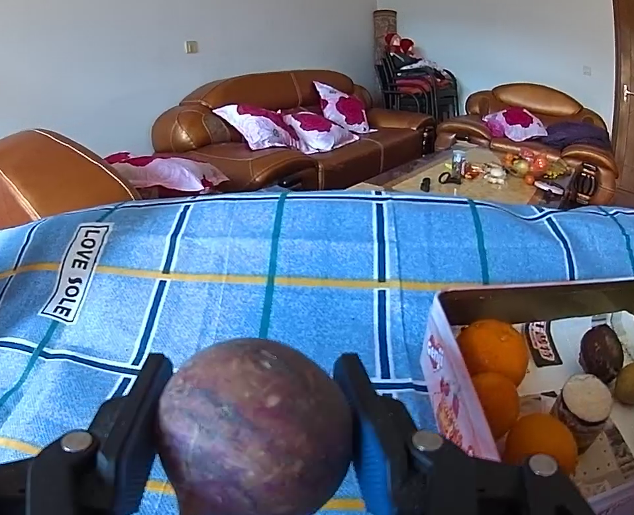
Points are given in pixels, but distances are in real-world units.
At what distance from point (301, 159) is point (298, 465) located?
2.03 m

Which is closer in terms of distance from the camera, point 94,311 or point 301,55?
point 94,311

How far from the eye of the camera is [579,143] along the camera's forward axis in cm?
260.4

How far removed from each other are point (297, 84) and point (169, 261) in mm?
2843

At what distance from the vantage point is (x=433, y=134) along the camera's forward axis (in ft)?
10.82

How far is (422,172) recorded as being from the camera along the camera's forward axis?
68.64 inches

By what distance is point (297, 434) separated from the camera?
0.08 metres

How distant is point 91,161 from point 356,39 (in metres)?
3.53

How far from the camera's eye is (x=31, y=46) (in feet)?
4.95

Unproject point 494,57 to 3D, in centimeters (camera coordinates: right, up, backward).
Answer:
(185.5, 196.4, -344.4)

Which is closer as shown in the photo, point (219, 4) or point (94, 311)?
point (94, 311)

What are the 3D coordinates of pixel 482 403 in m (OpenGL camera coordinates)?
(0.076, -0.064, -0.163)

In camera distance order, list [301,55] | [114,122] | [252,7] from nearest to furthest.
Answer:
[114,122] → [252,7] → [301,55]

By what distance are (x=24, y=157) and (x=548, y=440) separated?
1.19m

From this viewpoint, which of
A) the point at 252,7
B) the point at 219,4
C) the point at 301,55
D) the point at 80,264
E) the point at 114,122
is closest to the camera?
the point at 80,264

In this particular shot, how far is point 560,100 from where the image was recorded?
9.718 ft

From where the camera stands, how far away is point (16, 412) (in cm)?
18.2

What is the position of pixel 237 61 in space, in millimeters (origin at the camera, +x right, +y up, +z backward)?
(-532, 1418, -2649)

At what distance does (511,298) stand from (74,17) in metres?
2.41

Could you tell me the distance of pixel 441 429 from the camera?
18.7 centimetres

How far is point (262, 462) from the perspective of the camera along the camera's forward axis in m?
0.07

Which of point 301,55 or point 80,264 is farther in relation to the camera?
point 301,55

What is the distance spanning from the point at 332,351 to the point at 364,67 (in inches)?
165.68
